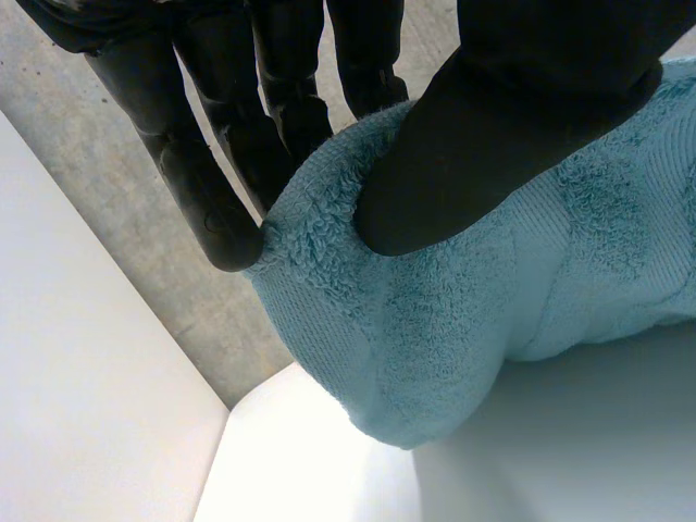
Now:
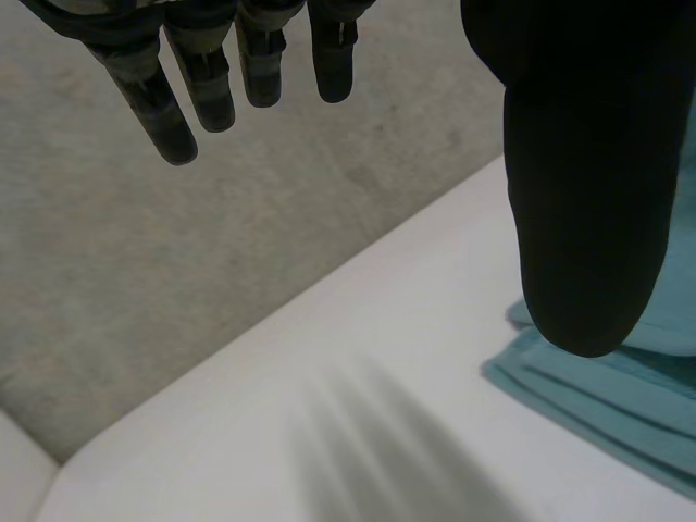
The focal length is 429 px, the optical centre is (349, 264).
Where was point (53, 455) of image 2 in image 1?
[223, 400]
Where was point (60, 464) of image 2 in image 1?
[229, 409]
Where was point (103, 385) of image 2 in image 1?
[264, 340]
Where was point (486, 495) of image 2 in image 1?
out of view
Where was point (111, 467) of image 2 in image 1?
[280, 407]
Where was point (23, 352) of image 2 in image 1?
[201, 305]
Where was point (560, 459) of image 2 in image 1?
out of view
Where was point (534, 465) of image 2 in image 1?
out of view
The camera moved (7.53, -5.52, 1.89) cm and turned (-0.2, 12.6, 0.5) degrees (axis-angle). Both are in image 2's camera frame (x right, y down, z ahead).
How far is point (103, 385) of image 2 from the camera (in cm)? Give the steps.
Match in image 1: (264, 340)
Lens distortion: small
With the camera's turn undone = (264, 340) rotated by (0.2, -12.6, -0.5) degrees = (161, 345)
Parallax in x = 161 − 103 = 58 px
Pixels from centre = 161 − 349 = -188 px
Depth = (focal length × move right − pixels from centre × move ahead) ÷ parallax = (429 × 7.53 − (-188) × 1.89) ÷ 58 = (3230.37 − (-355.32)) ÷ 58 = 3585.69 ÷ 58 = 61.8 cm
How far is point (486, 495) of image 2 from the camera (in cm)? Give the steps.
Match in image 1: out of view, so can't triangulate
Estimated depth ≈ 26.0 cm
